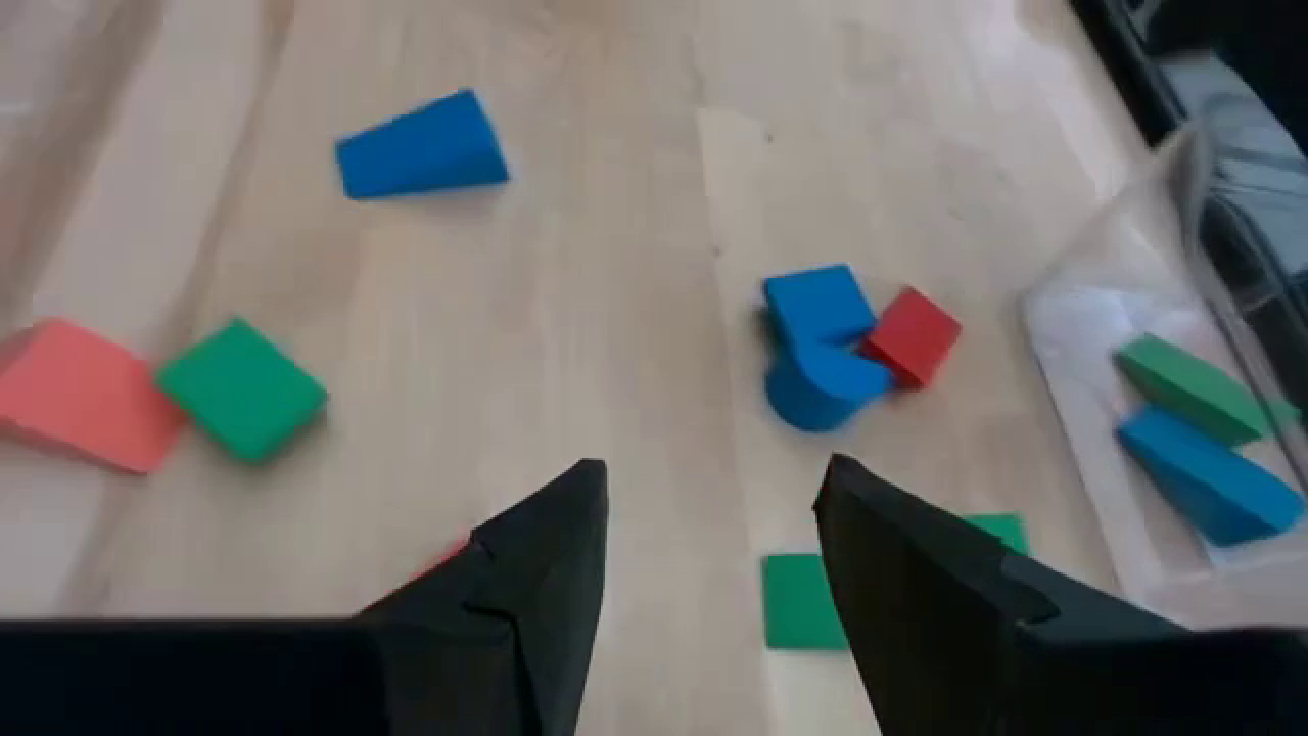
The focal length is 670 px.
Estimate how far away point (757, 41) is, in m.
0.370
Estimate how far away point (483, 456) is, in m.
0.222
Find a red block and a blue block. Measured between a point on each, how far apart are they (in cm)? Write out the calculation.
Red block: pixel (910, 340), depth ~ 26.3 cm
Blue block: pixel (430, 152), depth ~ 25.8 cm
Offset across the image ~ 20.3 cm
Depth offset = 26.3 - 25.8 = 0.5 cm
Distance = sqrt(offset across the image**2 + depth offset**2) = sqrt(20.3**2 + 0.5**2) = 20.3 cm
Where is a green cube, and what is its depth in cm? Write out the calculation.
Location: (248, 395)
Edge pixels: (196, 346), (292, 435)
Size in the image = sqrt((292 - 196)**2 + (435 - 346)**2) = 131 px
Physical size ~ 3.9 cm
Depth = focal length * physical size / size in the image = 670 * 3.9 / 131 = 19.9 cm
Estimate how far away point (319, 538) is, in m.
0.198
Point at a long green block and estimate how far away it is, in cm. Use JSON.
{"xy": [1178, 379], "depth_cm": 29.6}
